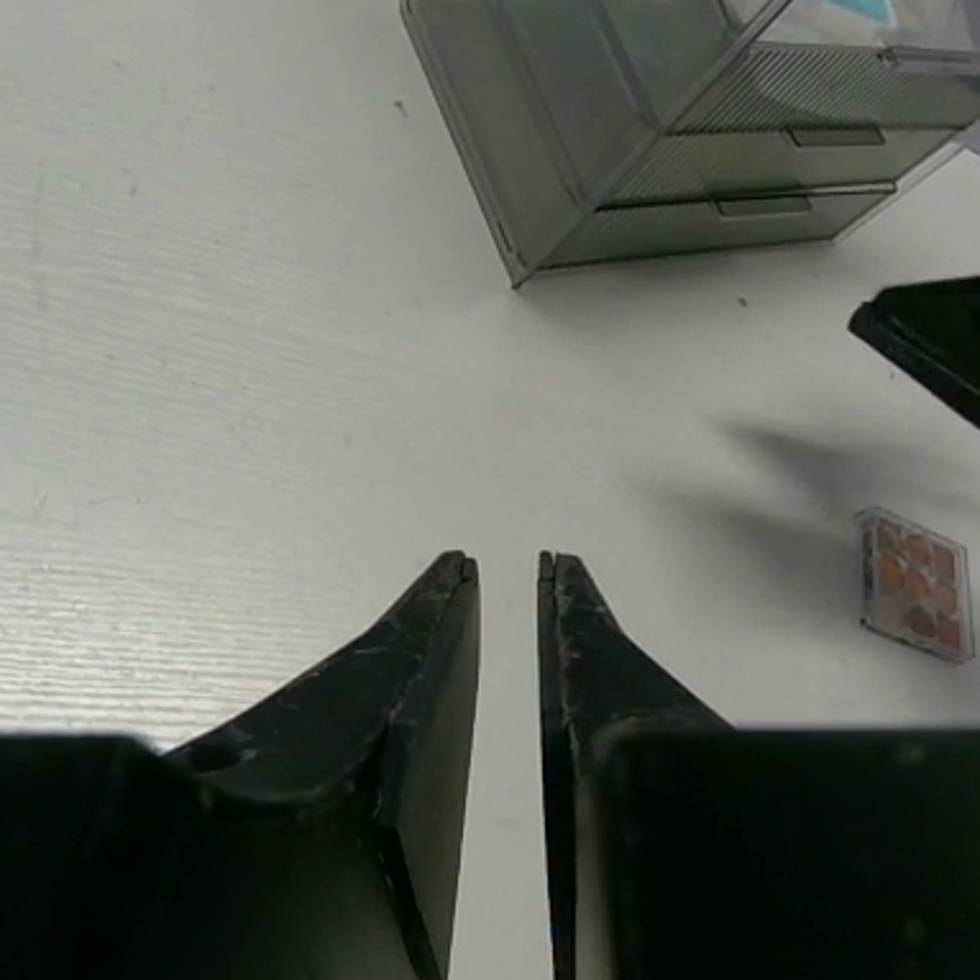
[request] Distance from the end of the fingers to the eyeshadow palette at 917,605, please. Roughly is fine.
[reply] roughly 42cm
